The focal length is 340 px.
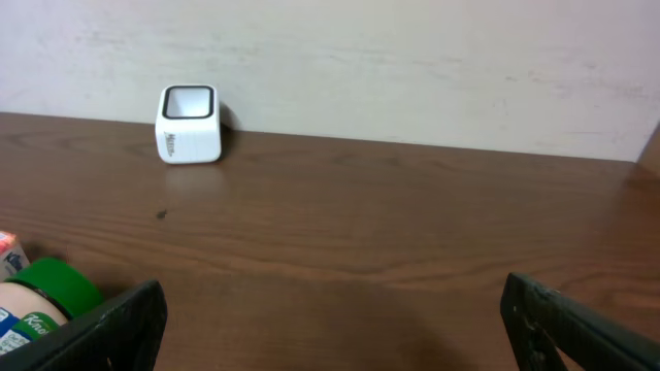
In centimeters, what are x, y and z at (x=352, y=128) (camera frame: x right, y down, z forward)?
(4.5, -9.9, 59.4)

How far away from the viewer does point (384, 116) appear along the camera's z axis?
0.580m

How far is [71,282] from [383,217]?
306 mm

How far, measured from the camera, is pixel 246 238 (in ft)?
1.191

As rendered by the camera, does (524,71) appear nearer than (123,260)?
No

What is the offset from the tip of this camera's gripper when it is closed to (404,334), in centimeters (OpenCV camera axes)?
(6.4, 8.9, 17.9)

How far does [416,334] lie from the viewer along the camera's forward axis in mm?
275

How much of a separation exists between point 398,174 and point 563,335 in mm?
441

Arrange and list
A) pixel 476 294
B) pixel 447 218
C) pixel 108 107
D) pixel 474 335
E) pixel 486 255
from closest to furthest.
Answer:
pixel 474 335
pixel 476 294
pixel 486 255
pixel 447 218
pixel 108 107

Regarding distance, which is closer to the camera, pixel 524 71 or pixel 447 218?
pixel 447 218

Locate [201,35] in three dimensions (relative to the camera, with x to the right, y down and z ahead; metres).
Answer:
(-0.200, -0.237, 0.530)

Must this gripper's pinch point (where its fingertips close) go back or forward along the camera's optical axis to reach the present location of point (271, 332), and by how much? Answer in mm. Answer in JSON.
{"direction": "forward", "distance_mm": 174}

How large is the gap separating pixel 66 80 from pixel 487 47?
2.322ft

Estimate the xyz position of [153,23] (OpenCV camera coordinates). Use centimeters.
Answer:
(-27.5, -25.5, 52.4)

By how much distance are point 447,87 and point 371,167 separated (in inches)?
7.38

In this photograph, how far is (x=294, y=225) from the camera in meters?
0.387

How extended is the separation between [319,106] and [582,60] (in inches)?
16.51

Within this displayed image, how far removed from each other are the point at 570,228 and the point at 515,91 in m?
0.244

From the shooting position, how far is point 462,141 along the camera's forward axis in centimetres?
59.5

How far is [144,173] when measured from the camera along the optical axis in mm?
462

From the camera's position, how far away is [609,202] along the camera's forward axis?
0.477 meters

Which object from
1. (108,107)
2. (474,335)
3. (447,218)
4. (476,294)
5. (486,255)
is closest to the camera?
(474,335)

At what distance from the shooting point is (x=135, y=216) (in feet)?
1.254

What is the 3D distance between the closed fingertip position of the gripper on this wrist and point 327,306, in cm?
21.2

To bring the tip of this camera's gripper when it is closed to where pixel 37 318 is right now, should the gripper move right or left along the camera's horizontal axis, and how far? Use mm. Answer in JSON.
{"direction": "left", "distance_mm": 177}

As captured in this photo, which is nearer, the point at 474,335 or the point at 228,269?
the point at 474,335

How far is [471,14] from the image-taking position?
0.492 meters
